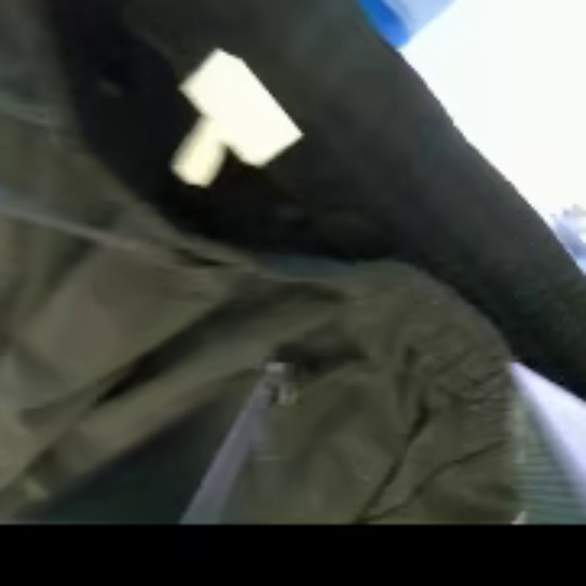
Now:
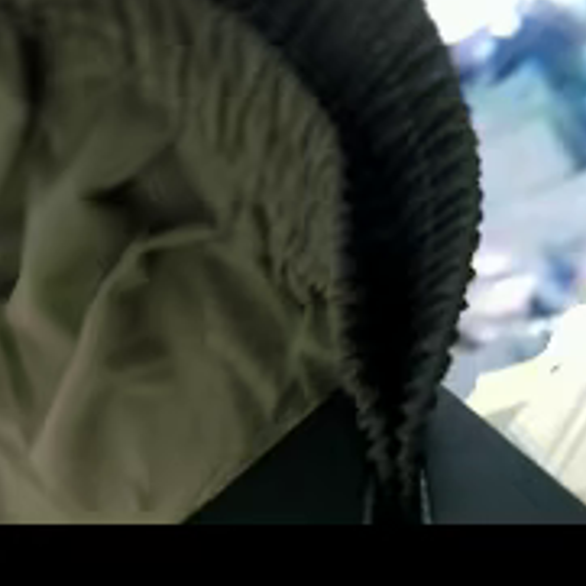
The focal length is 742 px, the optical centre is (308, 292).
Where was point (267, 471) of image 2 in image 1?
on the gripper
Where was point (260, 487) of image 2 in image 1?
on the gripper
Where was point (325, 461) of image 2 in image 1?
on the gripper
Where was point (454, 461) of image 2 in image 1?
on the gripper
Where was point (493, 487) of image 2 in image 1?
on the gripper
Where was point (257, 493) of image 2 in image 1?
on the gripper
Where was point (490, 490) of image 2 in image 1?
on the gripper
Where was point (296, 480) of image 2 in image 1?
on the gripper
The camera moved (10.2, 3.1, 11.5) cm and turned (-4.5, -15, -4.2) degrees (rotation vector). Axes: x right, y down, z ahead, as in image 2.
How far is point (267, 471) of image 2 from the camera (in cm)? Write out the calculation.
Same point in image 1: it moves with the camera, so can't triangulate
Depth: about 11.2 cm
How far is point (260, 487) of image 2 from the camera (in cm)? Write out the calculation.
Same point in image 1: it moves with the camera, so can't triangulate
Depth: about 10.7 cm
